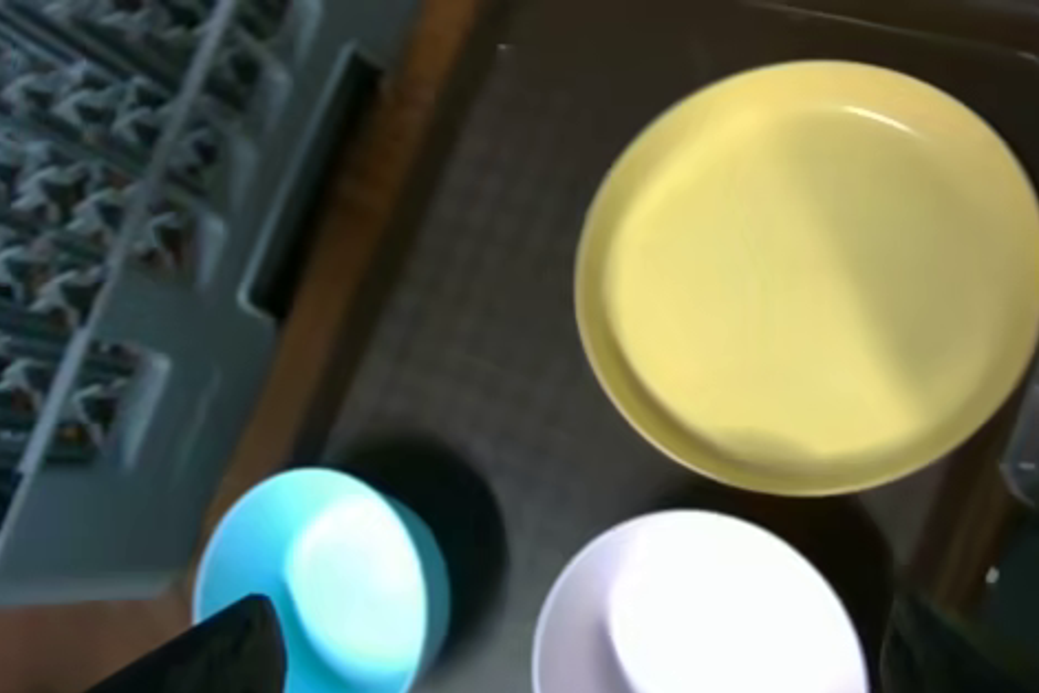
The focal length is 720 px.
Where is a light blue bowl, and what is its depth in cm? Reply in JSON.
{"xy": [318, 544], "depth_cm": 35.9}
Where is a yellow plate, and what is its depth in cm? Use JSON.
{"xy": [812, 272], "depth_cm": 30.9}
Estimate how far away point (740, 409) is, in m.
0.309
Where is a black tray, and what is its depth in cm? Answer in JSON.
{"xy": [484, 431], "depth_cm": 34.6}
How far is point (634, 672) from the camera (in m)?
0.305
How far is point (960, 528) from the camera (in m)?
0.278
